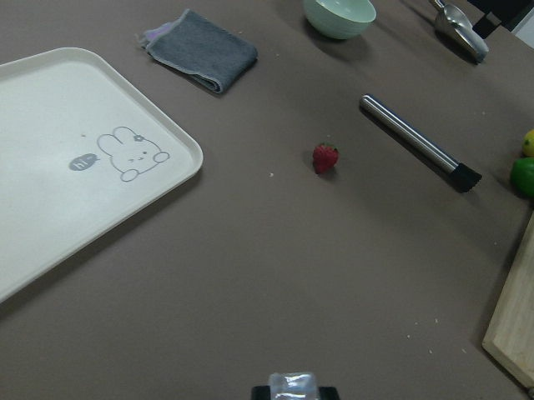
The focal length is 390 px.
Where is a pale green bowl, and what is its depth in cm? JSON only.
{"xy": [338, 18], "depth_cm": 62.4}
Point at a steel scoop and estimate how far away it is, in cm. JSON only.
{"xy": [451, 22], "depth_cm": 85.1}
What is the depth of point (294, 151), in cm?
48.8
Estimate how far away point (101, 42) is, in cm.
48.6
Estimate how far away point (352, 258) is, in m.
0.419
